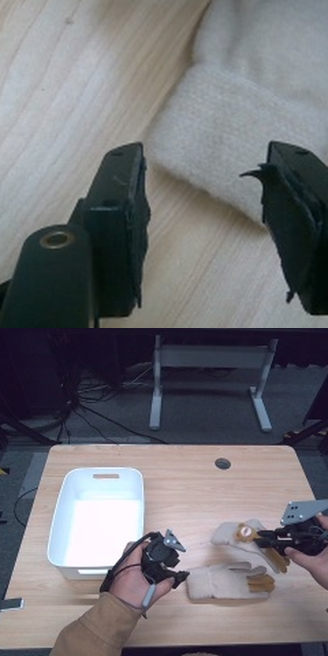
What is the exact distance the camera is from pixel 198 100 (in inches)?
6.86

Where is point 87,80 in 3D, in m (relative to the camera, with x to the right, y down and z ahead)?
(-0.037, -0.041, 0.197)

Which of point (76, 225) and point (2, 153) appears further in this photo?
point (2, 153)

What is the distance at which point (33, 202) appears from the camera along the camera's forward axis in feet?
0.572

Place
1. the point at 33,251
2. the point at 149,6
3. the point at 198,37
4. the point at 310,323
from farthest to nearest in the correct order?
1. the point at 149,6
2. the point at 198,37
3. the point at 310,323
4. the point at 33,251

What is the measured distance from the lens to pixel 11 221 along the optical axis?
0.170m

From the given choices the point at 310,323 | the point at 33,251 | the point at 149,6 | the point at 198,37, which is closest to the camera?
the point at 33,251

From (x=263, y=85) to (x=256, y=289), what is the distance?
0.090 meters

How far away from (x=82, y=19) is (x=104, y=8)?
13 millimetres

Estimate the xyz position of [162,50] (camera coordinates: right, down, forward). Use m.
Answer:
(-0.001, -0.059, 0.206)

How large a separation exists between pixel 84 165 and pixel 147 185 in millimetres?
30

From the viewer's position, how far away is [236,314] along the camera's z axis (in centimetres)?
16.5

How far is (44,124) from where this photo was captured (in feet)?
0.614

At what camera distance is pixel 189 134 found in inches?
6.65

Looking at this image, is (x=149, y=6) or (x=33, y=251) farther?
(x=149, y=6)

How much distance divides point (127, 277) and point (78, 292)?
0.021m

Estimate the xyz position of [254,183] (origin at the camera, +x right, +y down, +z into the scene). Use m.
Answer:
(0.037, 0.008, 0.160)

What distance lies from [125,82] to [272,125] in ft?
0.248

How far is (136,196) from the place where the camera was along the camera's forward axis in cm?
9.0

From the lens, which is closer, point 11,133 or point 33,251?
point 33,251

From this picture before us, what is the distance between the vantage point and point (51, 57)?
0.199 m

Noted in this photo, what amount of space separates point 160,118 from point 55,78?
2.32 inches

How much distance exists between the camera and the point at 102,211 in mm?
78
